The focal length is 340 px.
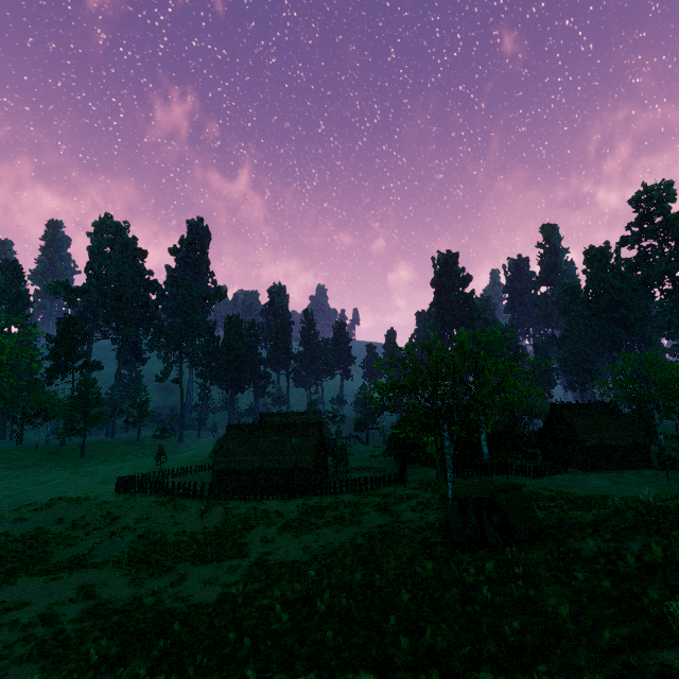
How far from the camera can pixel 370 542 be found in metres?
18.2

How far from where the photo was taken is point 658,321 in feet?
250

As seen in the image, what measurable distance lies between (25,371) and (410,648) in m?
87.1

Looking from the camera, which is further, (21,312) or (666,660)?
(21,312)

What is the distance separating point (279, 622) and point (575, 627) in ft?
23.8

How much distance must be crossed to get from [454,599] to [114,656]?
9466 millimetres

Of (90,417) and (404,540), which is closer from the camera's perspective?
(404,540)

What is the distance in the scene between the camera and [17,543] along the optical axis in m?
21.0

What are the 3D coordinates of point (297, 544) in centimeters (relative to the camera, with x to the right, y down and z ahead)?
(-243, 1192, 1972)

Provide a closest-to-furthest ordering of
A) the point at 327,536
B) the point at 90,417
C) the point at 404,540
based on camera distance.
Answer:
the point at 404,540 → the point at 327,536 → the point at 90,417

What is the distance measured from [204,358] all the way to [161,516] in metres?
58.0

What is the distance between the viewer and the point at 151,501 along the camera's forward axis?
26.5 m

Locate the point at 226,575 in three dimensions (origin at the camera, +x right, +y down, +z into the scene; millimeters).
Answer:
(-5507, 11505, 16547)

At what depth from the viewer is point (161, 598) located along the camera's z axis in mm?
14133

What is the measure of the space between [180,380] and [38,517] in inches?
1919

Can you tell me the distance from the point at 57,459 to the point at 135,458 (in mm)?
11208

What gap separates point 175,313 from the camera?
75625 mm

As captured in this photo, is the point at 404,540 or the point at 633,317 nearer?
the point at 404,540

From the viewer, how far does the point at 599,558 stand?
954cm

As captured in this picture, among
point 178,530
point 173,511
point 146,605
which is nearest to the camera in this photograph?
point 146,605

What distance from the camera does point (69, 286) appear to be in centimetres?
7788

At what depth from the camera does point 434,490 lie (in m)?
30.3

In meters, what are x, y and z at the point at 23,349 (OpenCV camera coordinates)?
(-52.03, 1.66, 55.97)
